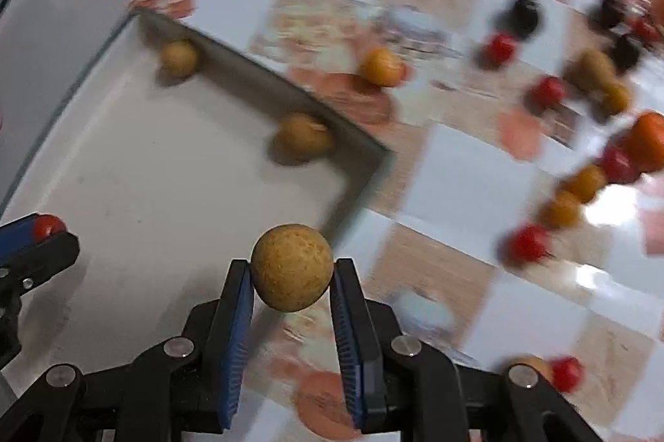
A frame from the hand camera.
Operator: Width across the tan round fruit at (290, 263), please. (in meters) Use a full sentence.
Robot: The breadth of the tan round fruit at (290, 263) is about 0.024 meters.
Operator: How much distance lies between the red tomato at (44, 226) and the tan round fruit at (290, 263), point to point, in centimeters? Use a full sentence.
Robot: A string stretched from the red tomato at (44, 226) to the tan round fruit at (290, 263) would measure 14.0 centimeters.
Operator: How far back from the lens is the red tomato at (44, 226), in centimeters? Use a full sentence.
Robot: Relative to the camera, the red tomato at (44, 226) sits at a depth of 17.1 centimeters.
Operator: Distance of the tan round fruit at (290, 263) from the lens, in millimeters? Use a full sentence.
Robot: The tan round fruit at (290, 263) is at a depth of 108 millimeters.
